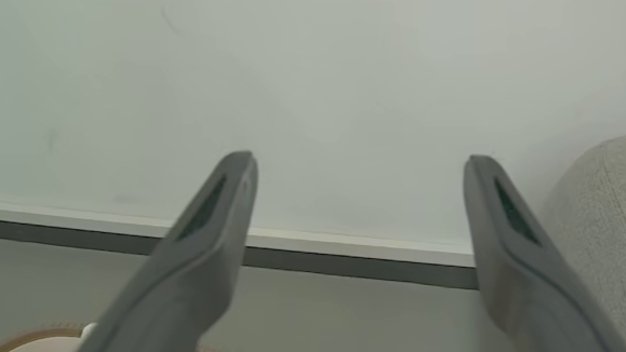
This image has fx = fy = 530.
### What depth does the camera see the point at (381,136) at?
approx. 63.9 cm

### At what distance from the camera does the point at (386,2) appear?
approx. 54.3 cm

### Estimate the distance between the camera and the point at (430,82).
approx. 58.3 cm

### Find the distance between the point at (319,224) and the camera.
approx. 74.0 cm

